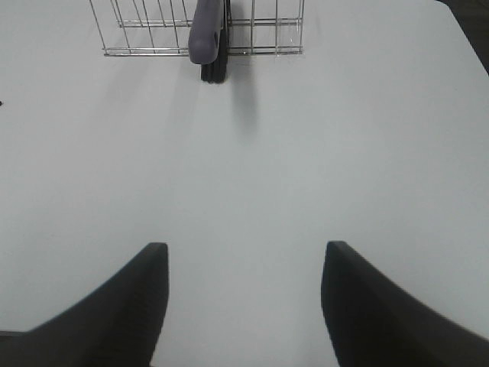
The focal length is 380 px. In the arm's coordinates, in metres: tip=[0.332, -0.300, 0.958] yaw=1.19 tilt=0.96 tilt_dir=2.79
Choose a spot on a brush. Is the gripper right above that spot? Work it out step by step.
Brush: at (204, 34)
Where the gripper would land: below the image
Error right in the image ≈ -0.036 m
Error up in the image ≈ 0.256 m
Image right, in the arm's axes = (cos(yaw), sin(yaw)) = (cos(1.19), sin(1.19)) = (0.372, 0.928)
Image up, in the arm's axes = (-sin(yaw), cos(yaw)) = (-0.928, 0.372)
Move = error right * image right + error up * image up = -0.036 * (0.372, 0.928) + 0.256 * (-0.928, 0.372) = (-0.251, 0.062) m
Goal = tip + move = (0.332, -0.300) + (-0.251, 0.062) = (0.081, -0.238) m
Distance to move = sqrt((-0.251)^2 + 0.062^2) = 0.259 m
Lined up (within 0.02 m)? 0.259 >= 0.02, so no
